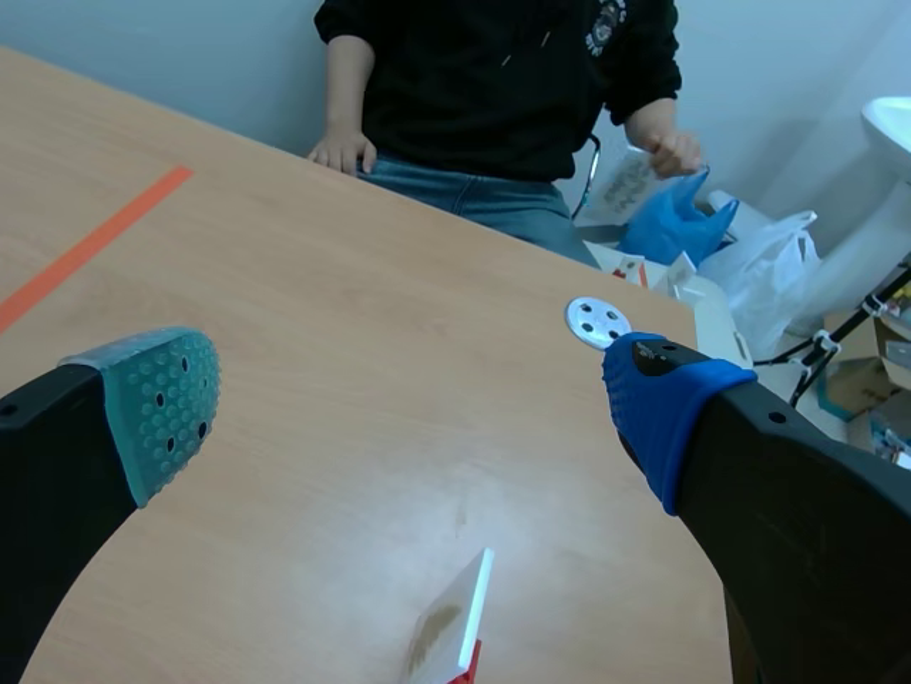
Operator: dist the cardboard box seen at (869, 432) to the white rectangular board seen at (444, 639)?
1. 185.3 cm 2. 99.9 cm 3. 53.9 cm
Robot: 1
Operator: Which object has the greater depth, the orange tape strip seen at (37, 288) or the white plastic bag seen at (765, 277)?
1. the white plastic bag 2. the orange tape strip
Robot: 1
